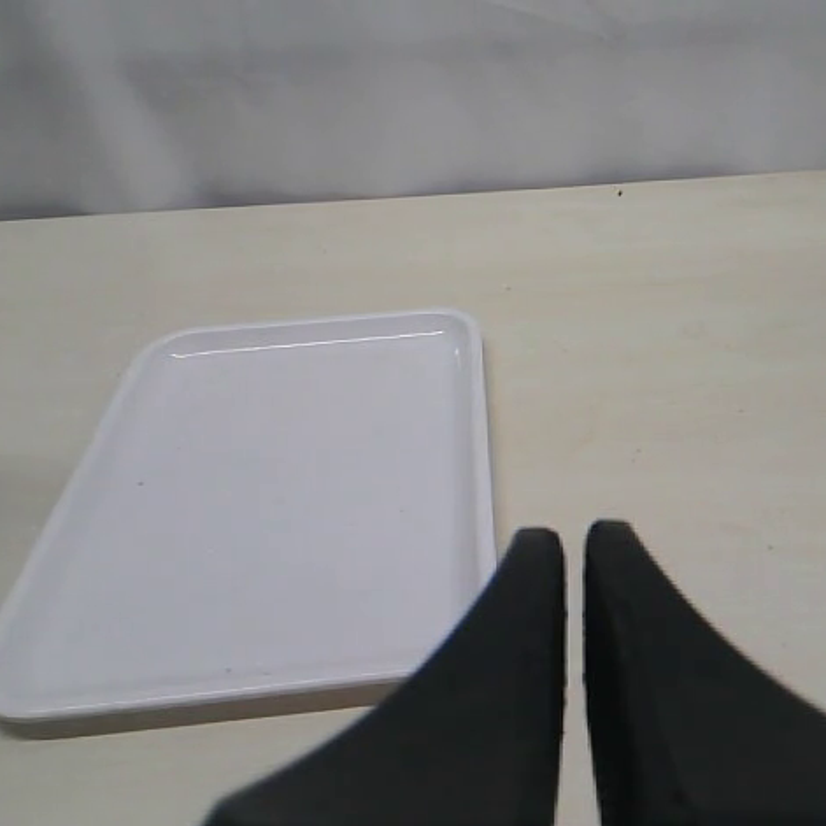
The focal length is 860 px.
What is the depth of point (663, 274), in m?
0.566
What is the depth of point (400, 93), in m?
0.632
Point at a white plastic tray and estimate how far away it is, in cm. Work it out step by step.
Position in the image: (269, 526)
Edges: (44, 531), (489, 494)
Apparent span = √((489 − 44)² + (531 − 494)²) = 447 px
True span ≈ 19.6 cm
Distance = focal length × true span ÷ apparent span = 860 × 19.6 ÷ 447 = 37.7 cm
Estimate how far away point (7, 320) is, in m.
0.556
